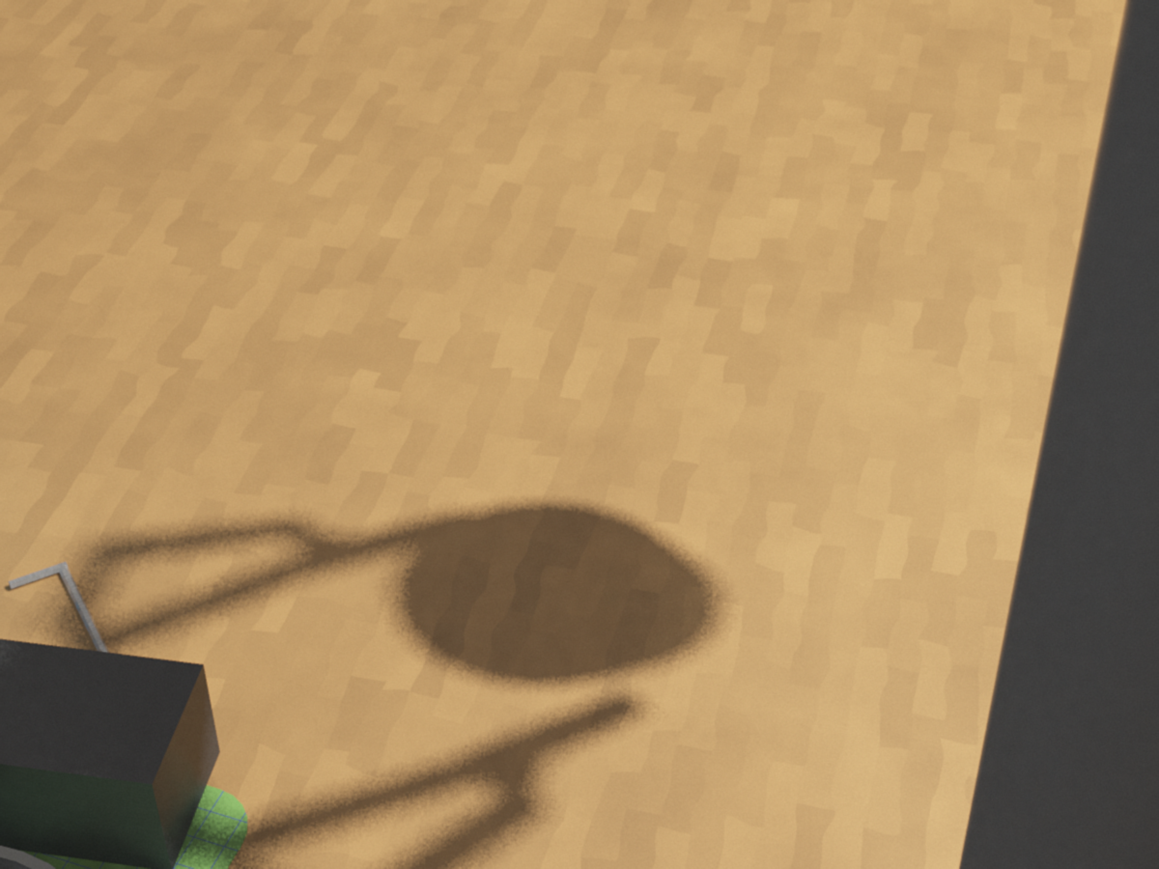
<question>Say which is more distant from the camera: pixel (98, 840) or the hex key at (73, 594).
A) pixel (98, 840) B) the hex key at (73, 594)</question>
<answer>B) the hex key at (73, 594)</answer>
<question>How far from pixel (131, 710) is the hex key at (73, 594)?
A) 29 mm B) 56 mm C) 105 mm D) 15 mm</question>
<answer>C) 105 mm</answer>
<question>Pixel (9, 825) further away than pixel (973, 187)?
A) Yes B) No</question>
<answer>B) No</answer>
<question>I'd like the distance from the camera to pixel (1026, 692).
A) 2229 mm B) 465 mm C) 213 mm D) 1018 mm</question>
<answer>C) 213 mm</answer>
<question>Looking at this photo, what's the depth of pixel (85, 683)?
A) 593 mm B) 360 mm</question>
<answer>A) 593 mm</answer>
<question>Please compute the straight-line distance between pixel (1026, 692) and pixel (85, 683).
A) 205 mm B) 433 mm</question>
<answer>B) 433 mm</answer>
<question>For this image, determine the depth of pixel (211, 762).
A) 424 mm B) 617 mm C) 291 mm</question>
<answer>B) 617 mm</answer>
